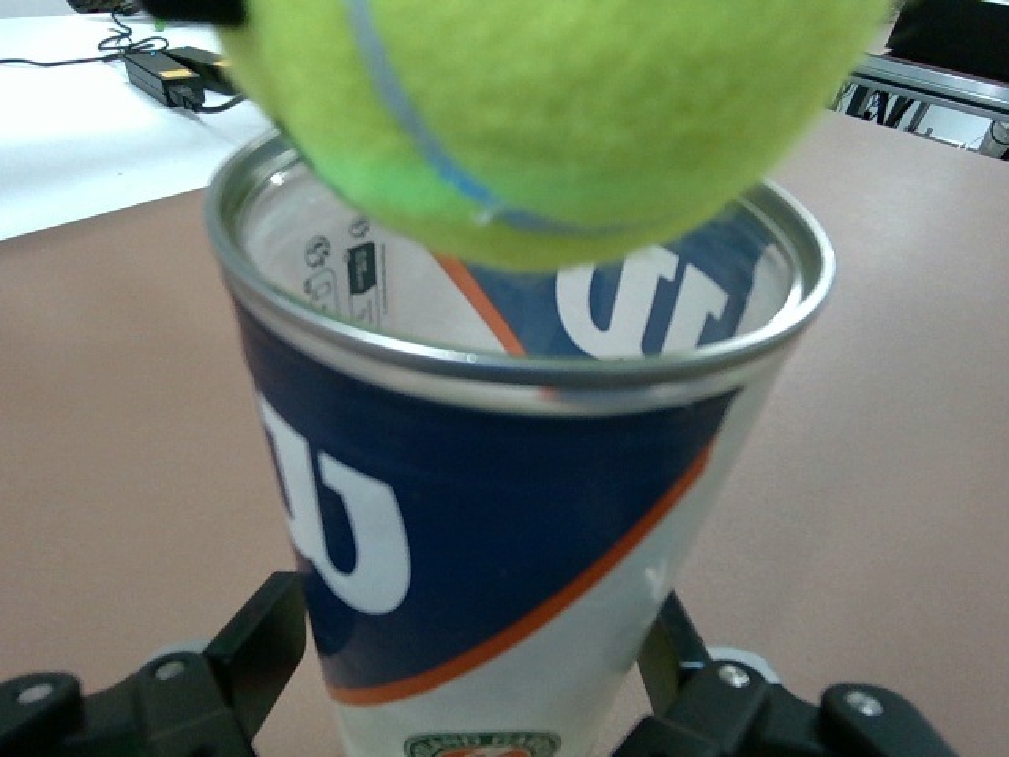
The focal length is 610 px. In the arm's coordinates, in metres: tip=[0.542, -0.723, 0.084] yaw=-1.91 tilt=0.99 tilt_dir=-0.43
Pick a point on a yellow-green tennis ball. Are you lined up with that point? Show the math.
Yellow-green tennis ball: at (513, 133)
Going straight down, the gripper lands at: (454, 740)
Gap right in the image ≈ -0.004 m
Gap up in the image ≈ -0.023 m (as if seen from straight overhead; perspective puts the point's pixel above the landing spot)
Image right, in the arm's axes = (cos(yaw), sin(yaw)) = (cos(-1.91), sin(-1.91)) = (-0.333, -0.943)
Image up, in the arm's axes = (-sin(yaw), cos(yaw)) = (0.943, -0.333)
Move = gap right × image right + gap up × image up = -0.004 × (-0.333, -0.943) + (-0.023) × (0.943, -0.333) = (-0.020, 0.011) m
New position = tip + move = (0.542, -0.723) + (-0.020, 0.011) = (0.522, -0.712) m
Distance to move = √((-0.020)² + 0.011²) = 0.023 m
Lined up (within 0.02 m)? 0.023 ≥ 0.02, so no
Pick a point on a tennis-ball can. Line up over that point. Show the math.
Tennis-ball can: at (502, 445)
Going straight down, the gripper lands at: (454, 740)
Gap right in the image ≈ -0.002 m
Gap up in the image ≈ -0.038 m (as if seen from straight overhead; perspective puts the point's pixel above the landing spot)
Image right, in the arm's axes = (cos(yaw), sin(yaw)) = (cos(-1.91), sin(-1.91)) = (-0.333, -0.943)
Image up, in the arm's axes = (-sin(yaw), cos(yaw)) = (0.943, -0.333)
Move = gap right × image right + gap up × image up = -0.002 × (-0.333, -0.943) + (-0.038) × (0.943, -0.333) = (-0.035, 0.015) m
New position = tip + move = (0.542, -0.723) + (-0.035, 0.015) = (0.507, -0.708) m
Distance to move = √((-0.035)² + 0.015²) = 0.038 m
Lined up before the move (within 0.02 m)? 0.038 ≥ 0.02, so no
